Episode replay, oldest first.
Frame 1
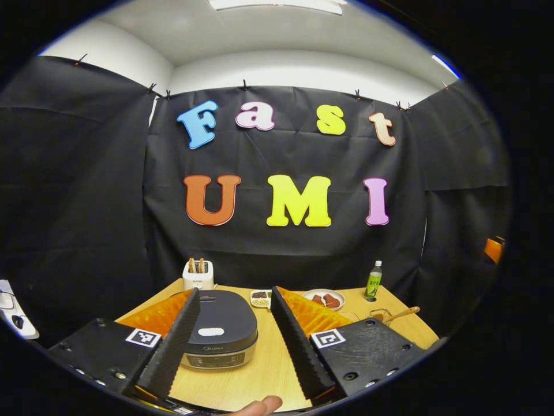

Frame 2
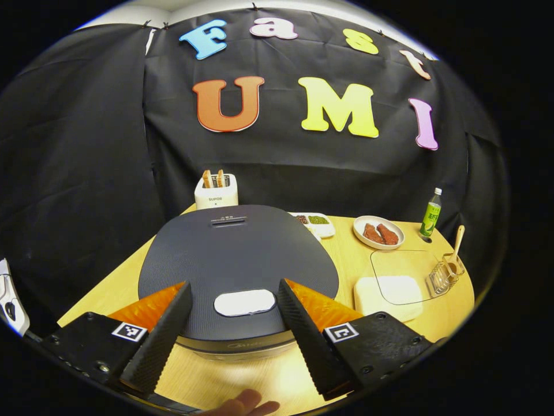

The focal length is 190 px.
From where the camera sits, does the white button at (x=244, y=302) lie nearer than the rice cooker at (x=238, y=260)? Yep
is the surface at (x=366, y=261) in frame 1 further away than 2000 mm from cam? Nope
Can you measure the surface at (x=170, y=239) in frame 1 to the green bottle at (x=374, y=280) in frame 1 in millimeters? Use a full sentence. The straight-line distance between the surface at (x=170, y=239) in frame 1 and the green bottle at (x=374, y=280) in frame 1 is 1080 mm.
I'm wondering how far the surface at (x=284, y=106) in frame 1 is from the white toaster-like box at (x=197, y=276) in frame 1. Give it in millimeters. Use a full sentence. The white toaster-like box at (x=197, y=276) in frame 1 and the surface at (x=284, y=106) in frame 1 sit about 1144 mm from each other.
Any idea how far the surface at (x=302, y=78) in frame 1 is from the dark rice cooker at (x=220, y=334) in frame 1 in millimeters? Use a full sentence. Between the surface at (x=302, y=78) in frame 1 and the dark rice cooker at (x=220, y=334) in frame 1, the distance is 1556 mm.
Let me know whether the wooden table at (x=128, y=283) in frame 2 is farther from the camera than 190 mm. Yep
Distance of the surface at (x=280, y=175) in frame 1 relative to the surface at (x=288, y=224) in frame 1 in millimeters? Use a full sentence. Measured in 3D, the distance from the surface at (x=288, y=224) in frame 1 to the surface at (x=280, y=175) in frame 1 is 300 mm.
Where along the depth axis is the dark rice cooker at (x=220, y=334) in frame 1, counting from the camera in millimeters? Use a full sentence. The distance from the camera to the dark rice cooker at (x=220, y=334) in frame 1 is 255 mm.
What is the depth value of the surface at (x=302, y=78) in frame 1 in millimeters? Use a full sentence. The camera sees the surface at (x=302, y=78) in frame 1 at a depth of 1011 mm.
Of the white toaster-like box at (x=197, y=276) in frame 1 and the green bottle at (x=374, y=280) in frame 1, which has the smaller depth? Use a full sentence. The white toaster-like box at (x=197, y=276) in frame 1 and the green bottle at (x=374, y=280) in frame 1 differ in depth, and the closer of them is the white toaster-like box.
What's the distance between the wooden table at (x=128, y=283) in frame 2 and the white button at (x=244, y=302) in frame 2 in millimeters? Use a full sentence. The estimated distance from the white button at (x=244, y=302) in frame 2 to the wooden table at (x=128, y=283) in frame 2 is 364 mm.
